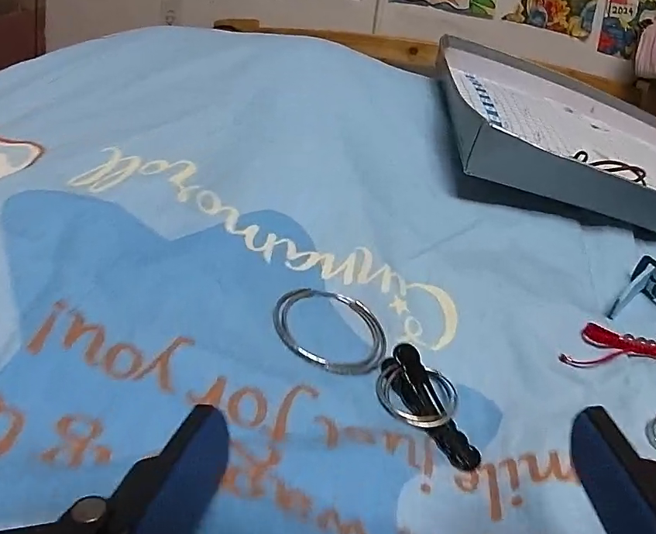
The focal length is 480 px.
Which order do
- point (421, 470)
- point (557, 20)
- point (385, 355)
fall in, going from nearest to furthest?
point (421, 470) → point (385, 355) → point (557, 20)

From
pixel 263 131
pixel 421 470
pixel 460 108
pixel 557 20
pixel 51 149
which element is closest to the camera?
pixel 421 470

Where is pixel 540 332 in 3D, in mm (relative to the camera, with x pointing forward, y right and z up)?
(210, 100, -31)

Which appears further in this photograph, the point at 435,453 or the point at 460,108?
the point at 460,108

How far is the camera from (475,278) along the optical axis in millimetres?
238

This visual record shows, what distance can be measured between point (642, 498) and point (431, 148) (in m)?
0.282

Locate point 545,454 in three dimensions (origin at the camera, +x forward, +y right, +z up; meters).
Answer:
(0.154, 0.079, -0.070)

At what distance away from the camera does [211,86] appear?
0.968ft

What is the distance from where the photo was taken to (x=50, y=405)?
0.404ft

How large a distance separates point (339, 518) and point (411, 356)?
0.278ft

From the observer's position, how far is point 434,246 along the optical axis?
0.828 feet

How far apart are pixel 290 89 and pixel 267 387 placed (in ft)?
0.713

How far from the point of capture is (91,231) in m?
0.172

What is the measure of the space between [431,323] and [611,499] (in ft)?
0.443

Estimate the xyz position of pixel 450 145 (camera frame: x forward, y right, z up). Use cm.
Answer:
(32.6, 8.6, 8.7)

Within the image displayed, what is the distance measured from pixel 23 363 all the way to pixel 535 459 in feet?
0.587

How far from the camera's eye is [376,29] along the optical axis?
1.070 metres

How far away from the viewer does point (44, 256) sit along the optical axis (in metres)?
0.155

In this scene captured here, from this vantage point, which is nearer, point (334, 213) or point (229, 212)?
point (229, 212)

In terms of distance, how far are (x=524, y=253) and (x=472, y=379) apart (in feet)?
0.348

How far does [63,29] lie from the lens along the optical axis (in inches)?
45.62

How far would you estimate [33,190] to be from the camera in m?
0.179

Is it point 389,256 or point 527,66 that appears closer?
point 389,256
